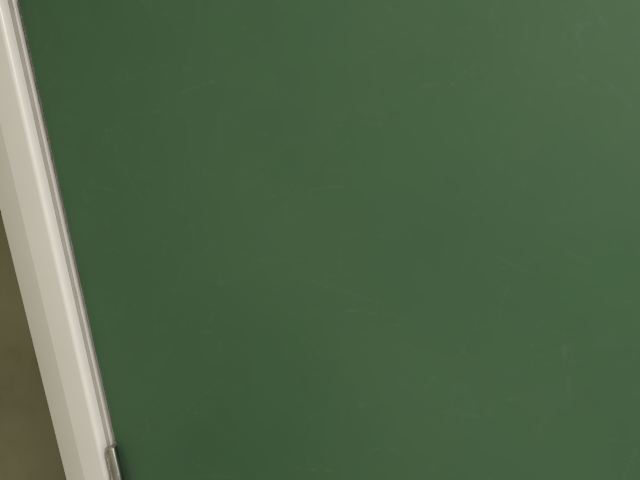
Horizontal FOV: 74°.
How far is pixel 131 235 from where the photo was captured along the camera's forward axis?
0.39 meters

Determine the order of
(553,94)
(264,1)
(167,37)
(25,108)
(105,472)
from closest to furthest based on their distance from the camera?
(553,94) < (264,1) < (167,37) < (25,108) < (105,472)

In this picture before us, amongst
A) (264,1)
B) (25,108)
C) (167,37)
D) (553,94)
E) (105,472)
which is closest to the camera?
(553,94)

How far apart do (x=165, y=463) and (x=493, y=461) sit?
1.054 ft

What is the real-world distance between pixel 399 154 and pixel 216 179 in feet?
0.51

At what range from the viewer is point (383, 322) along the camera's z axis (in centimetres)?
35.0

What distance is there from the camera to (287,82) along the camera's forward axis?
1.086 feet

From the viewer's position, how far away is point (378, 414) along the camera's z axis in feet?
1.21

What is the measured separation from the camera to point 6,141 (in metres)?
0.39

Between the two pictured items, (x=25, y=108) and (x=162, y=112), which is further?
(x=25, y=108)

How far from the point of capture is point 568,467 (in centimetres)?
33.5

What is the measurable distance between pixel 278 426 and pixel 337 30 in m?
0.34

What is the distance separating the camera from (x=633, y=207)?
0.29 metres

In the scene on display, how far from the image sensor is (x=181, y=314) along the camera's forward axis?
0.40m

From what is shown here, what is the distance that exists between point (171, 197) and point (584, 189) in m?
0.33

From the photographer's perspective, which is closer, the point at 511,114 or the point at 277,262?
the point at 511,114

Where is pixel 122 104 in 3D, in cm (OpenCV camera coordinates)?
(-17.3, -11.9, 37.0)

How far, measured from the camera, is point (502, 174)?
30.6 centimetres

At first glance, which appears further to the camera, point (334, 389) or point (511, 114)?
point (334, 389)

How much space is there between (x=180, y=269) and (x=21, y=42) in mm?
250

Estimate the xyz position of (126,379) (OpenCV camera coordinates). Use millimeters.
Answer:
(-197, 142, 429)

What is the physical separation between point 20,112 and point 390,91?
33.2 centimetres

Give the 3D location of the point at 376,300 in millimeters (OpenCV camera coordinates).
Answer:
(47, 50, 348)
